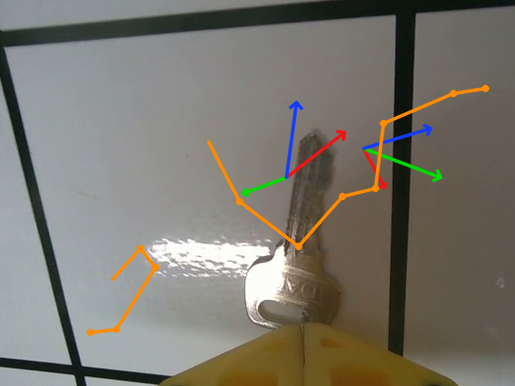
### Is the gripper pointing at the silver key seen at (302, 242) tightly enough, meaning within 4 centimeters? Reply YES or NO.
YES

